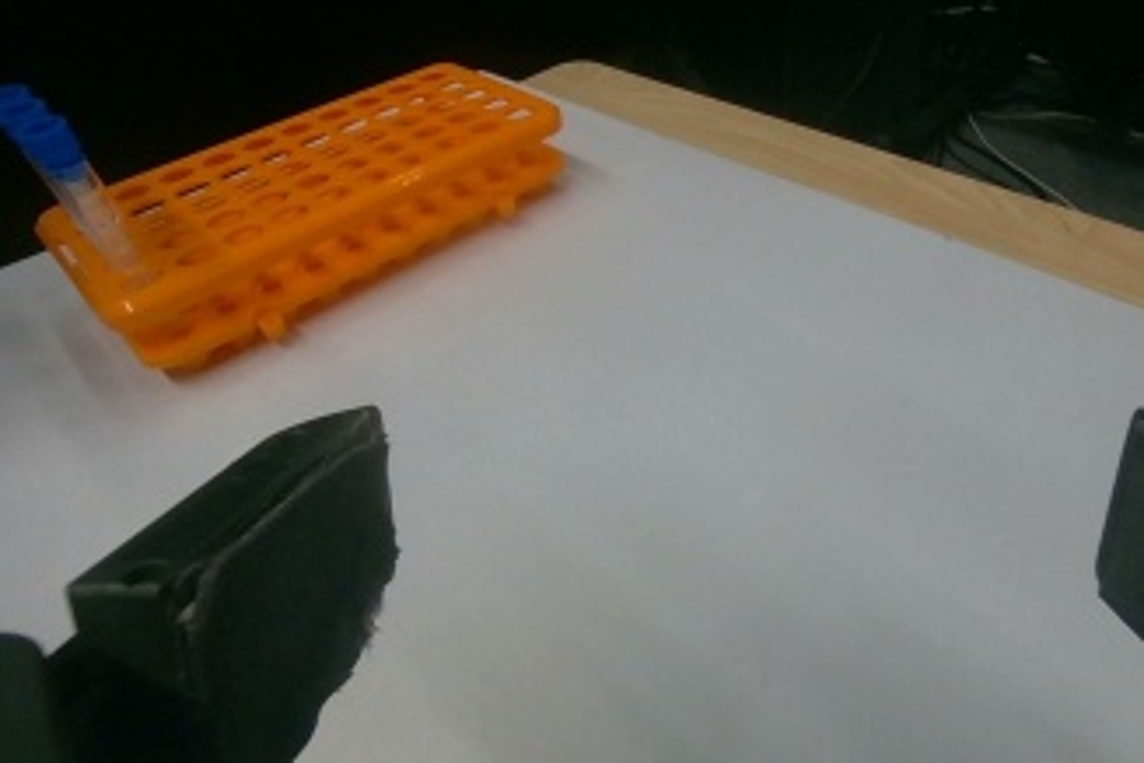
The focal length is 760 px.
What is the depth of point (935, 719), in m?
0.215
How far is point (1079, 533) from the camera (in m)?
0.255
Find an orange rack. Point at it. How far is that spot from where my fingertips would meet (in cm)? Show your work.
Where the fingertips would meet: at (726, 442), depth ≈ 11.2 cm
Orange rack: at (274, 218), depth ≈ 35.7 cm
Ahead = object depth - fingertip depth = 35.7 - 11.2 = 24.5 cm
Right of the fingertips ≈ -19.4 cm
Down from the fingertips ≈ -9.1 cm
Straight-line distance = sqrt(ahead^2 + right^2 + down^2) = sqrt(24.5^2 + (-19.4)^2 + (-9.1)^2) = 32.5 cm
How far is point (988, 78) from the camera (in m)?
1.805
